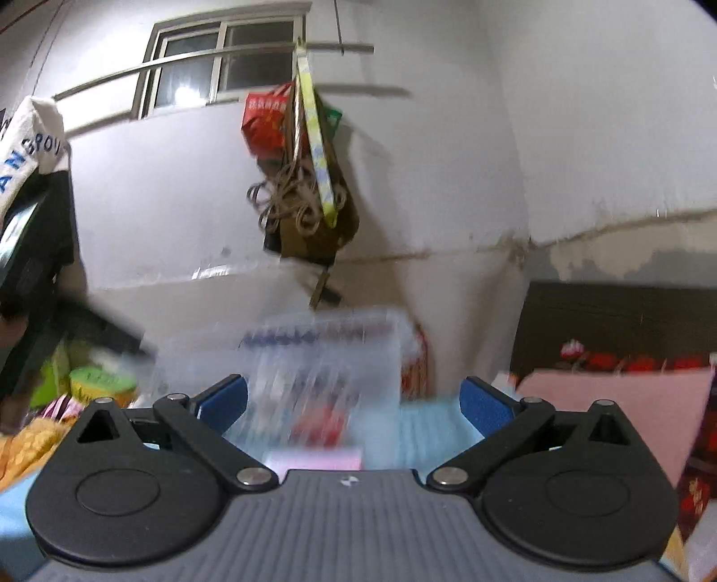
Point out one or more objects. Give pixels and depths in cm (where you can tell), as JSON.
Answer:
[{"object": "window", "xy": [223, 68]}, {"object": "basket", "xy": [322, 358], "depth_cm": 22.9}]

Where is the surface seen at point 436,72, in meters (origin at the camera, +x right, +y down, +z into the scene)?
(0.362, -1.017, 1.203)

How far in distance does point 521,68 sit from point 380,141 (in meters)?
0.771

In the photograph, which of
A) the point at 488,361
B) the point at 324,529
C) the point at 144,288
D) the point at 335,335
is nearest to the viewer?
the point at 324,529

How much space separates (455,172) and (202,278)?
104.9 centimetres

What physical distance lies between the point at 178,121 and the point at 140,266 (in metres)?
0.588

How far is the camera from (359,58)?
3.786 feet

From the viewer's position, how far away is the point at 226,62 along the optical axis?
1.115 meters

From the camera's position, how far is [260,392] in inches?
9.43

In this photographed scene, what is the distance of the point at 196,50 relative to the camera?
109.1cm

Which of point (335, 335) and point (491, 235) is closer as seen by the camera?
point (335, 335)

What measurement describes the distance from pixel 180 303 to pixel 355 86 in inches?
42.68

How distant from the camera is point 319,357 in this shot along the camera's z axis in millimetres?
230

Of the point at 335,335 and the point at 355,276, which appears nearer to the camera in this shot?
the point at 335,335

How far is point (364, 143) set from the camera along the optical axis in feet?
3.836

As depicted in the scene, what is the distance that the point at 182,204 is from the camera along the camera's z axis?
107.2cm

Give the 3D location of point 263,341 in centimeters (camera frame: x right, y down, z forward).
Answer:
(-11.7, 5.3, 41.4)

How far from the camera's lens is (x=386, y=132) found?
1.180 meters
